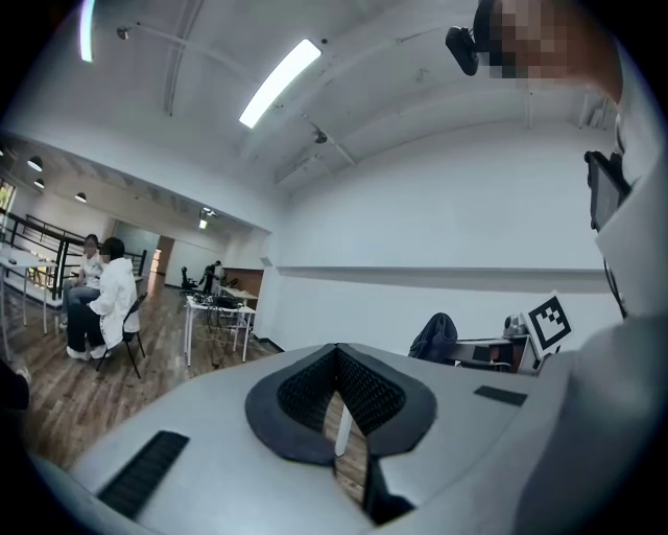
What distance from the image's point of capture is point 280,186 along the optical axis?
3.05m

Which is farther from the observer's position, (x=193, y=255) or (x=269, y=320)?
(x=193, y=255)

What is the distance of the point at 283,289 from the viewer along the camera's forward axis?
9.269 feet

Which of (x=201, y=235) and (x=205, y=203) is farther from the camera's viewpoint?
(x=201, y=235)

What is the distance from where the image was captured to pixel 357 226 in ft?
5.97

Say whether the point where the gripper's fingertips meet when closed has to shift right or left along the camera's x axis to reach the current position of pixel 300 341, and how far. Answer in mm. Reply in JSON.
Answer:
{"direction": "left", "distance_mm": 511}

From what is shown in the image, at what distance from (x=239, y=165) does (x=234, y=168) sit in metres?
0.13

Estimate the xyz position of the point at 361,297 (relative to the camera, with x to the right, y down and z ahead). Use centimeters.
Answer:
(31.5, 34.9, 173.6)

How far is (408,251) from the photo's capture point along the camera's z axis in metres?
1.35

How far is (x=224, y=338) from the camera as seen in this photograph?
240.4 cm

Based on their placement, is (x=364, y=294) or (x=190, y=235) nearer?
(x=364, y=294)

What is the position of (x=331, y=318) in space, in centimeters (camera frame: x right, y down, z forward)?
(-2.9, 66.0, 194.1)

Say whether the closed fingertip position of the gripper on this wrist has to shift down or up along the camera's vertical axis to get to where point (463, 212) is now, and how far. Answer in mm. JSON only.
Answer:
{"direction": "up", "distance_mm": 511}

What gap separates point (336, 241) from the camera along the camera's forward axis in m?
1.98

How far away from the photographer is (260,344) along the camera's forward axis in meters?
2.58

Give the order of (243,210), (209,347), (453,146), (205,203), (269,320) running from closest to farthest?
(453,146) < (209,347) < (205,203) < (243,210) < (269,320)

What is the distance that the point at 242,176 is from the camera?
8.100 feet

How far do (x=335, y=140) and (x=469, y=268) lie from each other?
2.12 m

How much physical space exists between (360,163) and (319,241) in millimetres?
1319

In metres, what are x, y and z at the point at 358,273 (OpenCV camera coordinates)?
(0.295, 0.082, 1.846)

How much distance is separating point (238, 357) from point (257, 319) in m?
1.05

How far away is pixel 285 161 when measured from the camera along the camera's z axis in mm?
2564

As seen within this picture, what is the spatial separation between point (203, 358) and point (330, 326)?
175.3cm

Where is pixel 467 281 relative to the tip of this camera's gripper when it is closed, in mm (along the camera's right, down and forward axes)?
(1114, 76, 980)

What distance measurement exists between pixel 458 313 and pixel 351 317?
42.98 inches

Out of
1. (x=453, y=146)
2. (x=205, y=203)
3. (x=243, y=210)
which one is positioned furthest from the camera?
(x=243, y=210)

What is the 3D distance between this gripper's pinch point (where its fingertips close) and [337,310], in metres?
1.86
